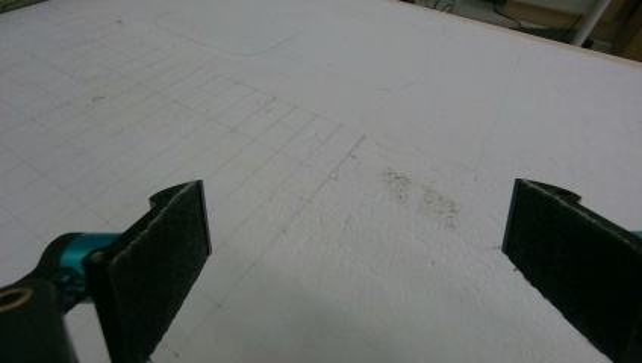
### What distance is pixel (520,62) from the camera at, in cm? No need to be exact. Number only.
32

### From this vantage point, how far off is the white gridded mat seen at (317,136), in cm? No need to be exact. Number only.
23

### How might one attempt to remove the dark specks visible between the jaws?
One might try wiping them gently with a soft cloth.

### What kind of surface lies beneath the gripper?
It is a broad, white, slightly textured surface with faint lines drawn on it.

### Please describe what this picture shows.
The picture shows the two black jaws of a gripper, with teal parts visible, held open over a white surface that bears faint grid lines and some dark specks, with no object between the jaws.

